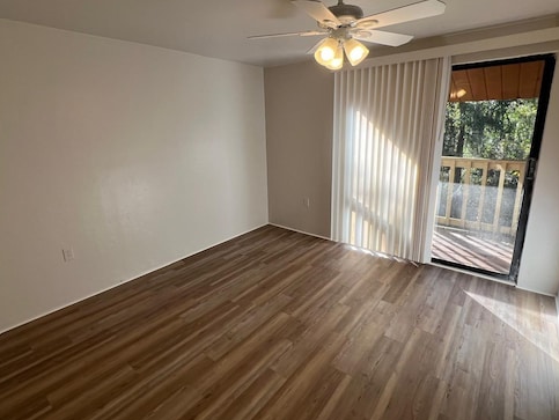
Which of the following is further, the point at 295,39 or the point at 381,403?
the point at 295,39

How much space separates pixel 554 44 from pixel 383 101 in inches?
52.5

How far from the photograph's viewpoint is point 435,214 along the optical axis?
125 inches

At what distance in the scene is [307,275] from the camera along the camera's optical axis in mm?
3122

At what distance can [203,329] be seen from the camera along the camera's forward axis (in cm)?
236

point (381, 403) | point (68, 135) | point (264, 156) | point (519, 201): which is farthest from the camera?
point (264, 156)

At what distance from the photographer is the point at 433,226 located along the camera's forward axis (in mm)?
3208

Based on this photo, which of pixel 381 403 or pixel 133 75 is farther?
pixel 133 75

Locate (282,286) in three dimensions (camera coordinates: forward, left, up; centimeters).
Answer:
(294, -2, -73)

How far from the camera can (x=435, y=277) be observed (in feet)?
10.1

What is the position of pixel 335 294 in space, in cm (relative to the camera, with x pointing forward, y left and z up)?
(280, -50, -76)

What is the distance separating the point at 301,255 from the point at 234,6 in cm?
259

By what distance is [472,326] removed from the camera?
2.39 metres

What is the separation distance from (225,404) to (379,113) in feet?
9.73

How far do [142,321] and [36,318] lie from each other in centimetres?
89

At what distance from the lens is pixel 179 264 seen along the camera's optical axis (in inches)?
135

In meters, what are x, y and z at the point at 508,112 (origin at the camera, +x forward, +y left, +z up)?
(2.71, -2.03, 0.87)

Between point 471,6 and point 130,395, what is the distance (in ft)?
11.0

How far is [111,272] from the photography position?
2918 millimetres

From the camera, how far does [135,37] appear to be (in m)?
2.53

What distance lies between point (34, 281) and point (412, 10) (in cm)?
322

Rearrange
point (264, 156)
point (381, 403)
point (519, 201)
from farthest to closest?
point (264, 156), point (519, 201), point (381, 403)

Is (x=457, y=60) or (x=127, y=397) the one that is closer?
(x=127, y=397)
